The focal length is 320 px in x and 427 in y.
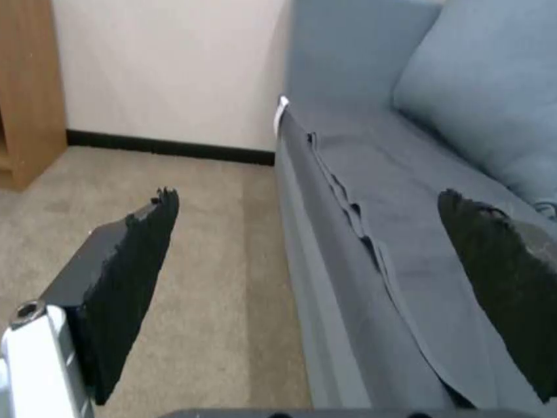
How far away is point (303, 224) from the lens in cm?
63.0

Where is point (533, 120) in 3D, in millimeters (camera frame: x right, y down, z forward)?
(508, -132, 621)

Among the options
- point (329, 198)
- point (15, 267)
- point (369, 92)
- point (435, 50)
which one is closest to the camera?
point (329, 198)

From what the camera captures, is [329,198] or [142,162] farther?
[142,162]

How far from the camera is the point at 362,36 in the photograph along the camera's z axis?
3.593 ft

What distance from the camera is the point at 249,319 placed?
748mm

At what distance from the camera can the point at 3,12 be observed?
88.4 centimetres

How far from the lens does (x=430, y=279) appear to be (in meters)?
0.362

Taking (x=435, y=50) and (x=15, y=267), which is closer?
(x=15, y=267)

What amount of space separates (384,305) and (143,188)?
96.1 centimetres

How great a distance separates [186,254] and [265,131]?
603 millimetres

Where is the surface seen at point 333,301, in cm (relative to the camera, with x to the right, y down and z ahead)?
(7.6, 9.7, 44.4)

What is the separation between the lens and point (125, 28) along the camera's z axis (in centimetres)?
115.7

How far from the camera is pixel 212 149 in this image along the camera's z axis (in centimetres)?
133.9

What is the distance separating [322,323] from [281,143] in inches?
20.61

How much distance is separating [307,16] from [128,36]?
651 mm

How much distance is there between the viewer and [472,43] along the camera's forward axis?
812 millimetres

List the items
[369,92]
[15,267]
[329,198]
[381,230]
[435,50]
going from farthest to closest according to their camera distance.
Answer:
[369,92], [435,50], [15,267], [329,198], [381,230]

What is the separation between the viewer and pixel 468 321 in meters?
0.319

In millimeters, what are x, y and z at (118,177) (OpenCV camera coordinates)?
(-560, -82, 1129)

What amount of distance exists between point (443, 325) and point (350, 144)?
0.434 m

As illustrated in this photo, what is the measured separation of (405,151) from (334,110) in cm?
28.3

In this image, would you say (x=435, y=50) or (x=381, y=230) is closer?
(x=381, y=230)
